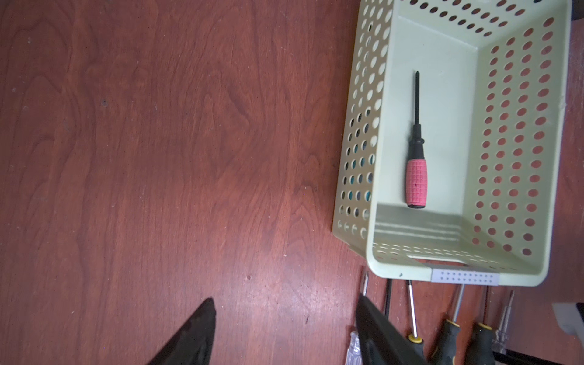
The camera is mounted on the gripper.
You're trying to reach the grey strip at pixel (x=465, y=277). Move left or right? right
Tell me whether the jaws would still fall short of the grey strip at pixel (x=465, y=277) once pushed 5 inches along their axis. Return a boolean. false
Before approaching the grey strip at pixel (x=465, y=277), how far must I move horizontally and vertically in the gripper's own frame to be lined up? right by 6.1 inches and down by 2.4 inches
